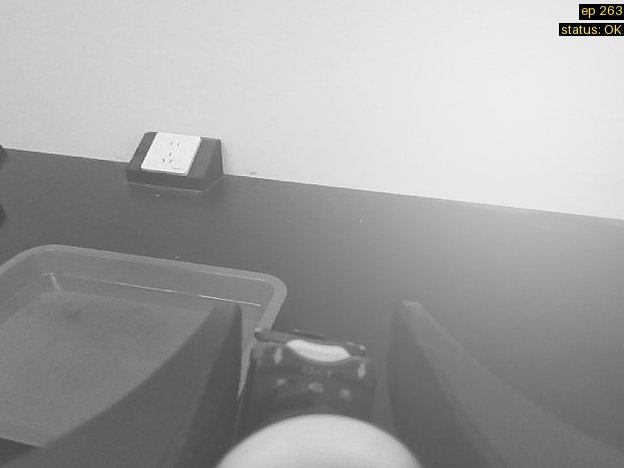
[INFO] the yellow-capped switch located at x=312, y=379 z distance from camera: 10.2 centimetres
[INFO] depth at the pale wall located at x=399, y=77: 81.3 centimetres
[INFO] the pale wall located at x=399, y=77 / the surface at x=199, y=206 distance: 38.7 centimetres
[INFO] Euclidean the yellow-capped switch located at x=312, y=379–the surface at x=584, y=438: 5.0 centimetres
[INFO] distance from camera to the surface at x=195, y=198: 86.1 centimetres
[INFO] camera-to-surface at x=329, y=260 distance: 69.0 centimetres
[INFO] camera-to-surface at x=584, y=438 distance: 6.7 centimetres
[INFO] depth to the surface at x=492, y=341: 55.2 centimetres
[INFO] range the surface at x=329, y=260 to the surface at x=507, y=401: 61.2 centimetres
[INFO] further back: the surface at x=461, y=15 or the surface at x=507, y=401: the surface at x=461, y=15
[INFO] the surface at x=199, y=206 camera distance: 83.3 centimetres
